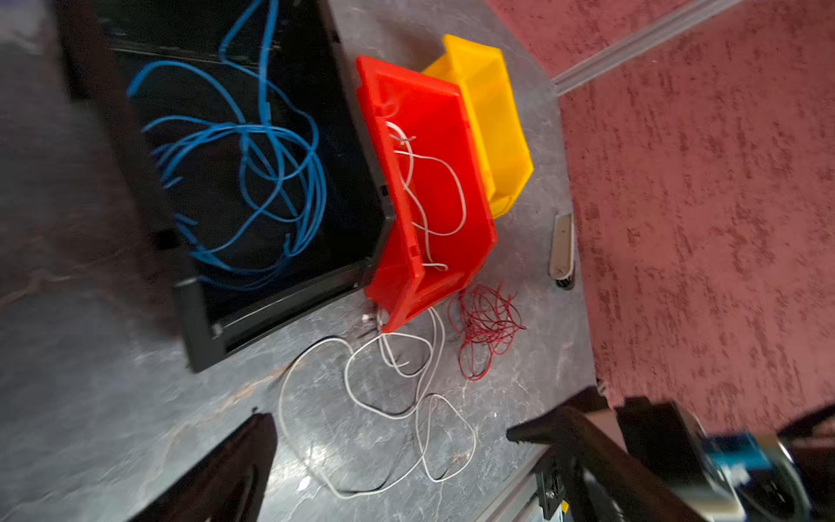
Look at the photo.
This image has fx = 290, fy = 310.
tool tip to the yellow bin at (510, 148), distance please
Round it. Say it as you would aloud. thirty-five centimetres
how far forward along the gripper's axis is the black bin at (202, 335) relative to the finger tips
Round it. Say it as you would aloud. four centimetres
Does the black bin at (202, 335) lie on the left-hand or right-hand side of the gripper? left
